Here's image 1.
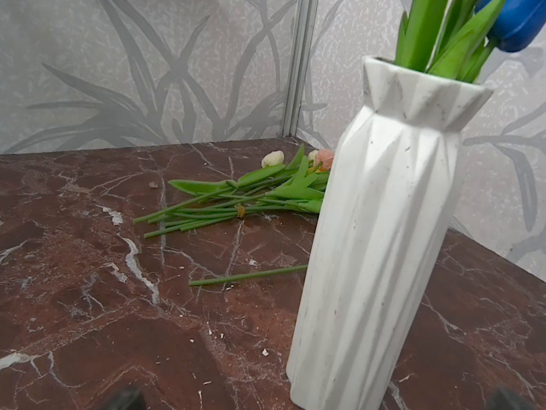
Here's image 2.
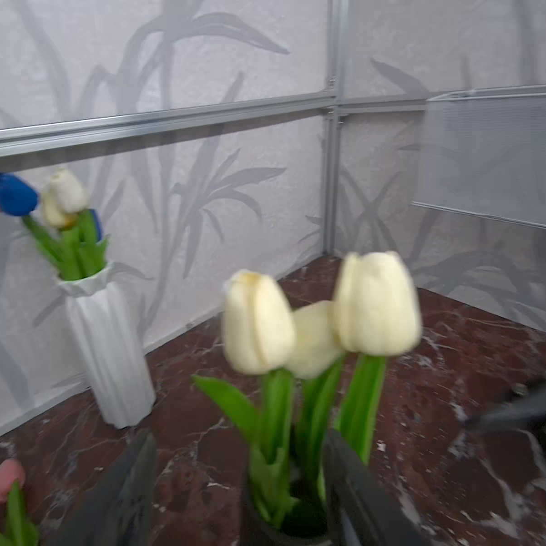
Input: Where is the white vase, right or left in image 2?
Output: left
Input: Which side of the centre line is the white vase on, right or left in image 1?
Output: right
